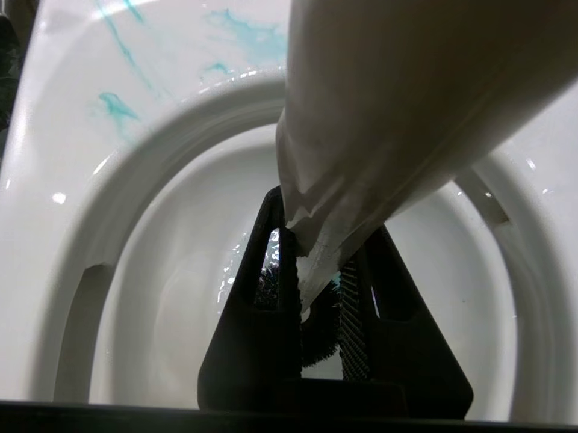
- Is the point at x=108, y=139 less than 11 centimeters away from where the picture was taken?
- nope
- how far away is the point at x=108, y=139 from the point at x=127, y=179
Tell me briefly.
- Straight line: 2.7 centimeters.
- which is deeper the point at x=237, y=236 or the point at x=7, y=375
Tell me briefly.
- the point at x=237, y=236
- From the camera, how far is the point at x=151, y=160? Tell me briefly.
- 23.9 centimeters, roughly.
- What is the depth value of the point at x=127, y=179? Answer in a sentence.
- That's 23.4 centimeters.
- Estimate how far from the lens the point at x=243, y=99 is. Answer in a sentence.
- I'd say 23.2 centimeters.
